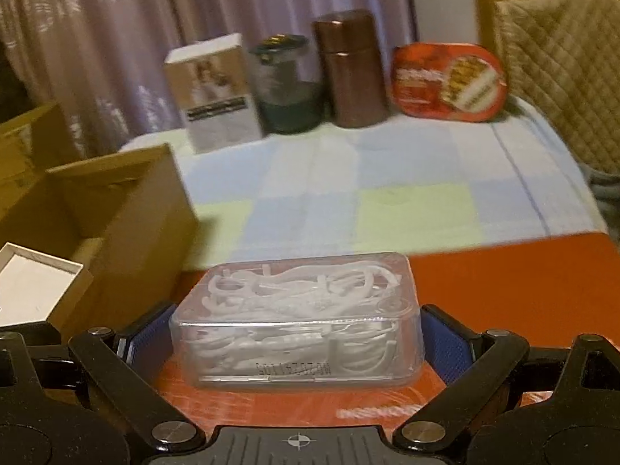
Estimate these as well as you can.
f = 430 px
For the cardboard box at (206, 74), the stationary target, which direction must the quilted cover at (591, 59) be moved horizontally in the image?
a. right
b. left
Answer: b.
Keeping the quilted cover at (591, 59) where it is, which way must the brown canister be moved to reach it, right or left?
a. right
b. left
Answer: a.
With fingers that open to 6 cm, is the brown canister narrow enough for the gripper to close around it?
a. No
b. Yes
Answer: a.
